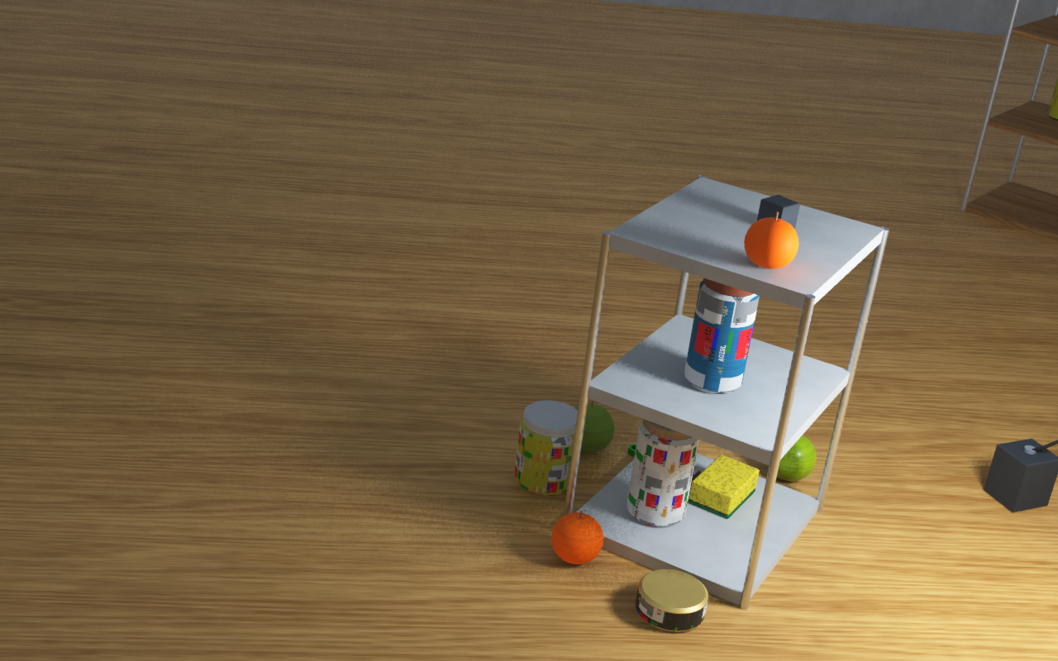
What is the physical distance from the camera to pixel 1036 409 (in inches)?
88.76

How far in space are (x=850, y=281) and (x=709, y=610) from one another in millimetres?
1158

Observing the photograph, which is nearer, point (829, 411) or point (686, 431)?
point (686, 431)

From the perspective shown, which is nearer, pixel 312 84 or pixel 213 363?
pixel 213 363

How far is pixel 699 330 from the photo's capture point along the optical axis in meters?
1.681

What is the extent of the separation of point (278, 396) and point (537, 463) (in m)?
0.436

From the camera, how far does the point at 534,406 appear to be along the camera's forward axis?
73.22 inches

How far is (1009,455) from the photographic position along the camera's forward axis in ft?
6.380

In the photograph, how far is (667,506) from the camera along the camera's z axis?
177.2 centimetres

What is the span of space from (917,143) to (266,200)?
1758 mm

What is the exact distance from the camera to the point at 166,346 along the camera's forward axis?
2.130 meters

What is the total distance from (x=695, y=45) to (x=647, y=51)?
219 millimetres

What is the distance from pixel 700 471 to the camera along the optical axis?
1.929 metres

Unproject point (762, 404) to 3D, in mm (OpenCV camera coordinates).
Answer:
(289, 91, 1696)

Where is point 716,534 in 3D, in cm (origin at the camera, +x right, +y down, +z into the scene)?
(24.4, 26.7, 178.9)

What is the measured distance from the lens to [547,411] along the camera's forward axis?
6.080ft

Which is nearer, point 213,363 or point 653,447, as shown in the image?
point 653,447
